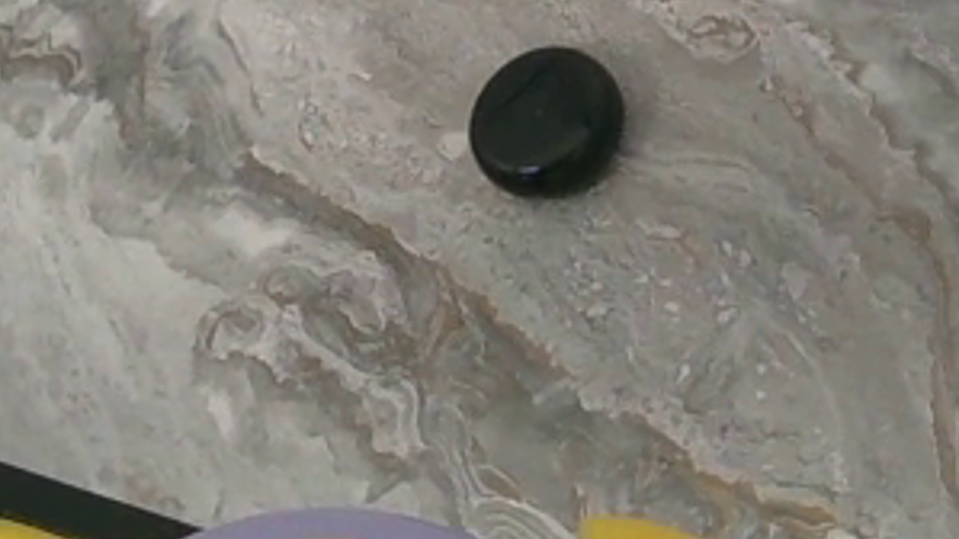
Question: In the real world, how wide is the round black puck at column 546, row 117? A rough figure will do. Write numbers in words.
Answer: five centimetres

